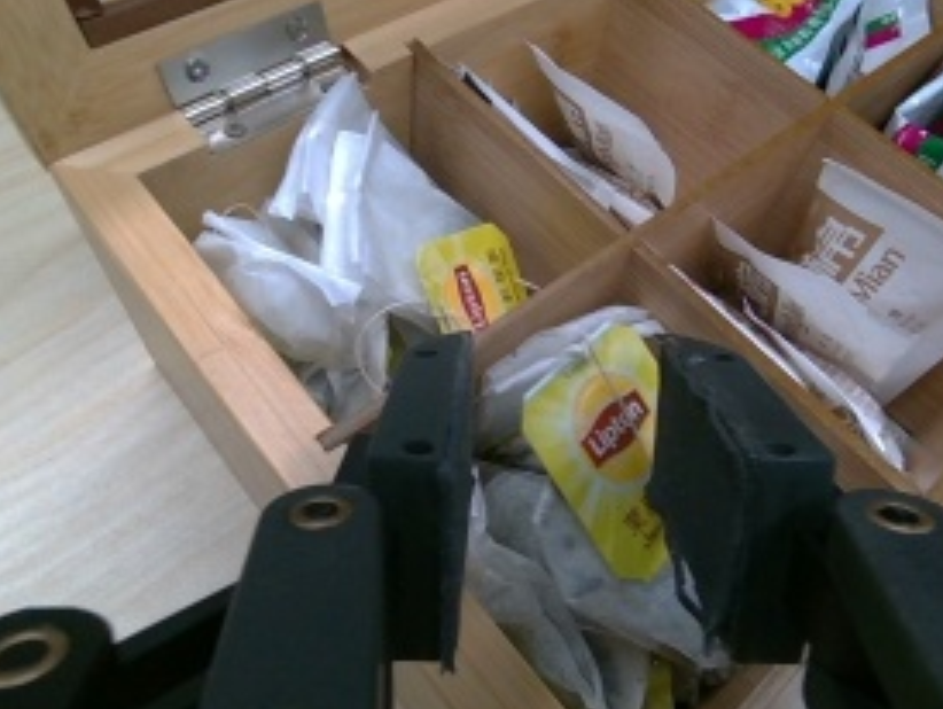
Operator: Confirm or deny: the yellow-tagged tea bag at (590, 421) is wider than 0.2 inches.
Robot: yes
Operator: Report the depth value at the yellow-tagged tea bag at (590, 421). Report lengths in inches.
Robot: 4.2 inches
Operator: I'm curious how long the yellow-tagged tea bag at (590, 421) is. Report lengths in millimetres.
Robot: 29 millimetres
